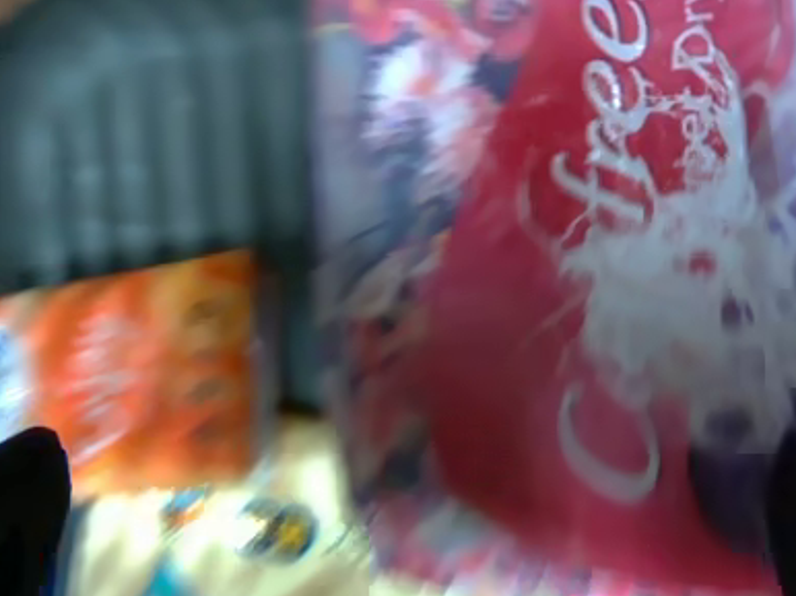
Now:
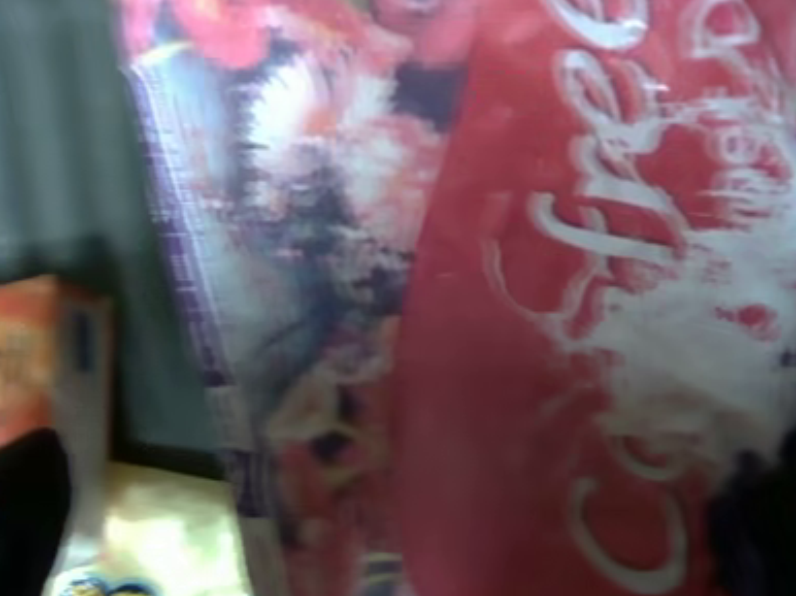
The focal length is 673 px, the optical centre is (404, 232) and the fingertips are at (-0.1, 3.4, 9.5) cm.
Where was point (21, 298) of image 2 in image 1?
[226, 264]
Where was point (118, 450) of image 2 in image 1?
[285, 401]
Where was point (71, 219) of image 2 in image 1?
[246, 212]
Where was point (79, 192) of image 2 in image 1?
[255, 191]
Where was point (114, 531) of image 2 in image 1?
[282, 462]
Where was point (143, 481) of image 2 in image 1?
[302, 426]
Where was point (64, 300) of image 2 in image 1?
[255, 268]
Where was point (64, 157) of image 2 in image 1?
[244, 160]
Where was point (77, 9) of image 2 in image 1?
[263, 39]
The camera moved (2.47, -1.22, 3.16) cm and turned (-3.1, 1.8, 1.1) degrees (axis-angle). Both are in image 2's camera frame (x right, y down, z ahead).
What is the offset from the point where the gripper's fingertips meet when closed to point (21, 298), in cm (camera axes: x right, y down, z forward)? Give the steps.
In image 1: (226, 264)
Lens distortion: small
With the camera's turn undone = (226, 264) rotated by (3.1, -1.8, -1.1) degrees = (204, 231)
Shift in x = 204 − 21 = 183 px
Pixels from centre = 204 − 404 = -200 px
Depth = (focal length × move right − pixels from centre × move ahead) ÷ shift = (673 × 2.47 − (-200) × 3.16) ÷ 183 = (1662.31 − (-632)) ÷ 183 = 2294.31 ÷ 183 = 12.5 cm
Right of the camera = (x − centre x) × depth ÷ focal length = (21 − 404) × 12.5 ÷ 673 = -7.1 cm
Down from the camera = (y − centre y) × depth ÷ focal length = (298 − 232) × 12.5 ÷ 673 = 1.2 cm
From the fingertips = (right, down, depth) − fingertips = (-7.1, 1.2, 12.5) − (-0.1, 3.4, 9.5) = (-7.0, -2.2, 3.0) cm
Between the fingers? no
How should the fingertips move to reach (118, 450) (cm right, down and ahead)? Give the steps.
In image 1: (285, 401)
Lens distortion: small
With the camera's turn undone = (285, 401) rotated by (3.1, -1.8, -1.1) degrees = (268, 366)
Shift in x = 268 − 118 = 150 px
Pixels from centre = 268 − 404 = -136 px
Depth = (focal length × move right − pixels from centre × move ahead) ÷ shift = (673 × 2.47 − (-136) × 3.16) ÷ 150 = (1662.31 − (-429.76)) ÷ 150 = 2092.07 ÷ 150 = 13.9 cm
Right of the camera = (x − centre x) × depth ÷ focal length = (118 − 404) × 13.9 ÷ 673 = -5.9 cm
Down from the camera = (y − centre y) × depth ÷ focal length = (450 − 232) × 13.9 ÷ 673 = 4.5 cm
From the fingertips = (right, down, depth) − fingertips = (-5.9, 4.5, 13.9) − (-0.1, 3.4, 9.5) = (-5.8, 1.1, 4.4) cm
Between the fingers? no
